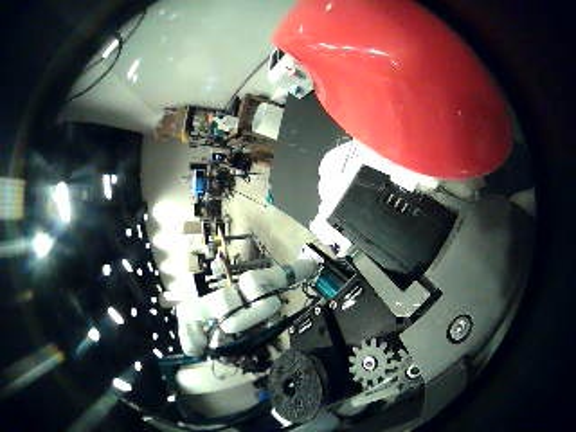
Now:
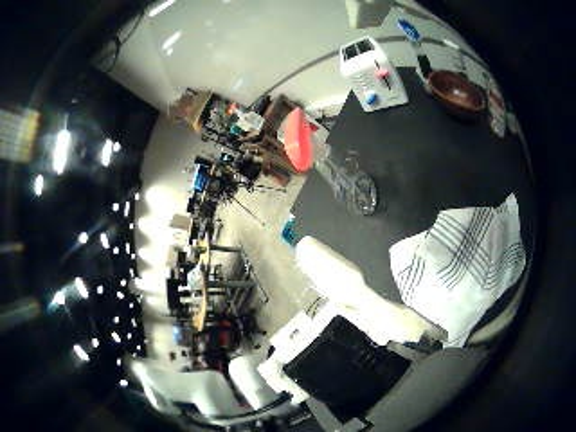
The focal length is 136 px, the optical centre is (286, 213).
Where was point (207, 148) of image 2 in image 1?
[198, 153]
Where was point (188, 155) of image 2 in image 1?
[182, 165]
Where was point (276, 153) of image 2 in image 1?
[257, 143]
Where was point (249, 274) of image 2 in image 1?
[263, 253]
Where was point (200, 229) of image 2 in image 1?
[212, 228]
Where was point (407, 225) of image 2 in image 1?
hidden
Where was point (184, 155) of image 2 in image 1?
[179, 166]
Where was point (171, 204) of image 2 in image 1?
[179, 214]
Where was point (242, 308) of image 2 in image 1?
hidden
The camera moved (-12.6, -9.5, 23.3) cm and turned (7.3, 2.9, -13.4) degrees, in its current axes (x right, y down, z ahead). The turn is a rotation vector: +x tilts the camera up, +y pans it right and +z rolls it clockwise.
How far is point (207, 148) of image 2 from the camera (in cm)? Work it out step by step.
In image 1: (198, 153)
Lens distortion: too large to triangulate
Estimated depth ≈ 430.4 cm
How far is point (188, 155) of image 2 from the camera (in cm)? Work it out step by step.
In image 1: (182, 165)
Lens distortion: too large to triangulate
Estimated depth ≈ 407.1 cm
